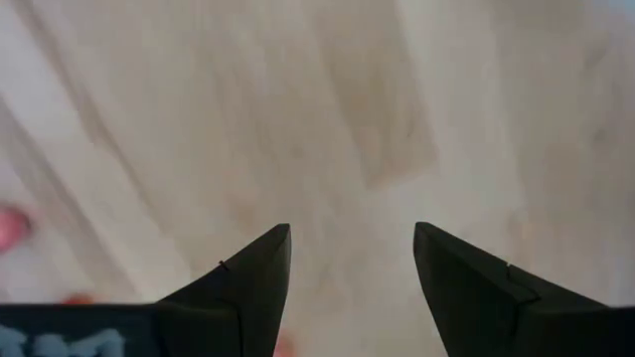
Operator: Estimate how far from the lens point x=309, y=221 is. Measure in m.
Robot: About 0.224 m.
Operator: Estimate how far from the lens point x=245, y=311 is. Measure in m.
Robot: About 0.062 m.
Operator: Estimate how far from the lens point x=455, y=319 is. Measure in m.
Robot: About 0.078 m.
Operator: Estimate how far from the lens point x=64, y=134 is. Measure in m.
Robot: About 0.201 m.
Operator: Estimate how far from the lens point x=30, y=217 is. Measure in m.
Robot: About 0.220 m.
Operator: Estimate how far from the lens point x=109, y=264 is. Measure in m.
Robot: About 0.234 m.
